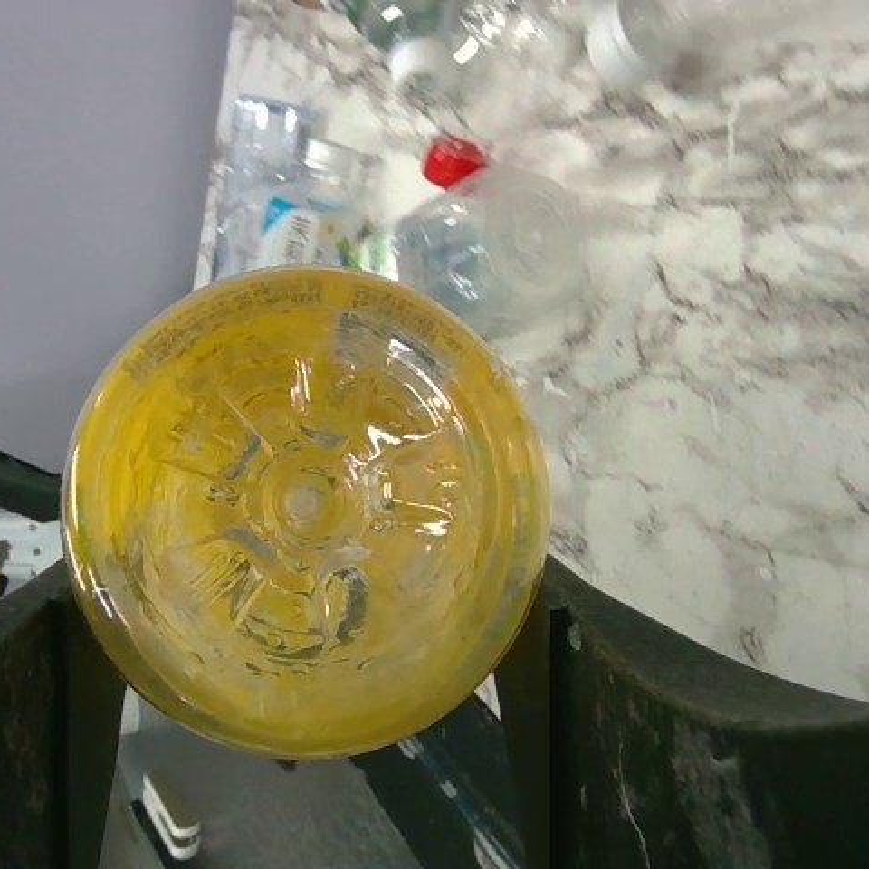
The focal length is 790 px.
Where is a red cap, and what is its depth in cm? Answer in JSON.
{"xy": [457, 158], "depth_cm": 38.3}
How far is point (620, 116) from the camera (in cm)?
34.7
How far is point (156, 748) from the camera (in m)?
0.89
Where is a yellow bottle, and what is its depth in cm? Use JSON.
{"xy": [306, 502], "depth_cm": 10.8}
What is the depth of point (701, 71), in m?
0.31
